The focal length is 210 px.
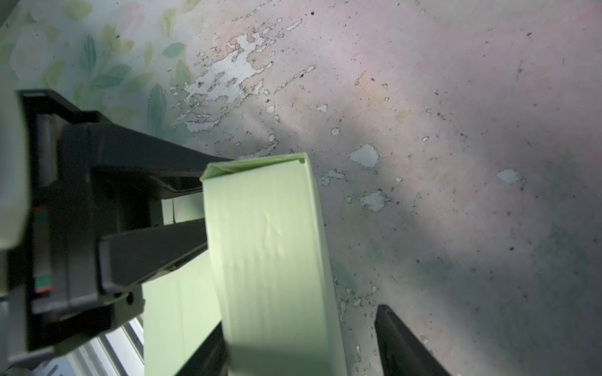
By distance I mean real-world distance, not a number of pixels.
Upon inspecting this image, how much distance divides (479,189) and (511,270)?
0.184ft

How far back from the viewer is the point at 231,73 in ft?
0.682

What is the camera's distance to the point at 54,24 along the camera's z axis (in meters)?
0.267

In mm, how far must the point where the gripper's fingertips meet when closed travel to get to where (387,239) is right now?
98

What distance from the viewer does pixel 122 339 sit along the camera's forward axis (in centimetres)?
20.8

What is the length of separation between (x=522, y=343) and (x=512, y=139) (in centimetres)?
13.3

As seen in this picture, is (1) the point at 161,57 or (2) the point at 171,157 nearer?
(2) the point at 171,157

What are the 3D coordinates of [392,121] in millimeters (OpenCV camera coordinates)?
(70, -57, 173)

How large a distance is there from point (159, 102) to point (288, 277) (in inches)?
9.55

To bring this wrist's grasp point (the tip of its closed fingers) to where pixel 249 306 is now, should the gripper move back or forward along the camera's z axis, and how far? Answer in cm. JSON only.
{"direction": "back", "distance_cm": 2.3}

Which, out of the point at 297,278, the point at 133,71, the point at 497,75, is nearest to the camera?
the point at 297,278

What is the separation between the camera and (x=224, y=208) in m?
0.074

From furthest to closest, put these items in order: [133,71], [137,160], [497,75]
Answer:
[133,71], [497,75], [137,160]

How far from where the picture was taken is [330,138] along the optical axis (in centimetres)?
18.2

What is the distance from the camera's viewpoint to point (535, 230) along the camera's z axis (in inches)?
5.78

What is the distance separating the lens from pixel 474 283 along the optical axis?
0.151 metres

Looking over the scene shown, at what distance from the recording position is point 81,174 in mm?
86

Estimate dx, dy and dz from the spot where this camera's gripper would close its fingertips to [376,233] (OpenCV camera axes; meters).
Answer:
(0.057, -0.023, 0.073)

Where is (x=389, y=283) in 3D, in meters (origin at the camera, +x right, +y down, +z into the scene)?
(0.064, 0.062, 0.163)

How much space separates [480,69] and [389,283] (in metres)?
0.169

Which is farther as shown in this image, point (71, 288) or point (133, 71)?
point (133, 71)

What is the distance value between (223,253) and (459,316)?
17.0 centimetres

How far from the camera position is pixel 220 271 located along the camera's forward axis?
0.072 metres

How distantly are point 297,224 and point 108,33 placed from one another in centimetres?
34.1

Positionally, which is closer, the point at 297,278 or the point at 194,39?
the point at 297,278

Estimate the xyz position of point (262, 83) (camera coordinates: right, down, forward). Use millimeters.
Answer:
(-40, -100, 200)

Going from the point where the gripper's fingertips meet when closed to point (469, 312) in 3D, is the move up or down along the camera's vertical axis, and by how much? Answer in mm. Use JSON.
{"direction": "down", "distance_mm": 26}
